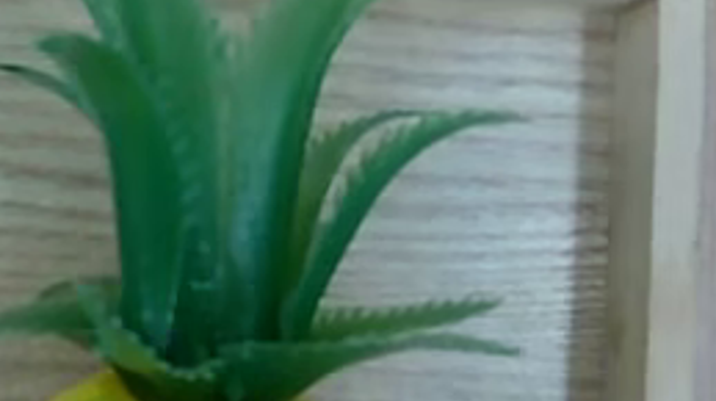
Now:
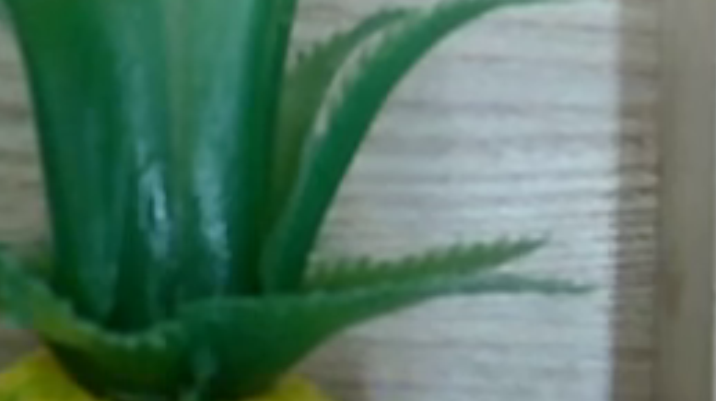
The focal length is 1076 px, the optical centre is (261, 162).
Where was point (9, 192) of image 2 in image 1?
[78, 243]
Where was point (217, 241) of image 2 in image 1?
[247, 298]
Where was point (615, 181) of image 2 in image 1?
[572, 241]
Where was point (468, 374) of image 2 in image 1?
[448, 398]
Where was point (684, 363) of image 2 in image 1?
[623, 393]
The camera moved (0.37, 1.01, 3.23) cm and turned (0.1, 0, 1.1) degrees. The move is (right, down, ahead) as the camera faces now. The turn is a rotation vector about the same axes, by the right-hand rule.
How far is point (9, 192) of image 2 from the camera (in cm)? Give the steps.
Match in image 1: (78, 243)
Lens distortion: small
Corrected for the turn = (78, 243) rotated by (-0.1, 0, -1.1) degrees = (80, 248)
Parallax in x = 80 - 9 = 71 px
Pixels from centre = 80 - 261 = -181 px
Depth = (focal length * move right - pixels from centre * move ahead) / parallax = (1076 * 0.37 - (-181) * 3.23) / 71 = (398.12 - (-584.63)) / 71 = 982.75 / 71 = 13.8 cm
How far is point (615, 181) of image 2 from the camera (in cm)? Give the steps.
Match in image 1: (572, 241)
Lens distortion: small
Corrected for the turn = (572, 241) rotated by (-0.1, 0, -1.1) degrees = (574, 237)
Parallax in y = 237 - 181 = 56 px
Pixels from centre = 237 - 162 = 75 px
Depth = (focal length * move down - pixels from centre * move ahead) / parallax = (1076 * 1.01 - 75 * 3.23) / 56 = (1086.76 - 242.25) / 56 = 844.51 / 56 = 15.1 cm
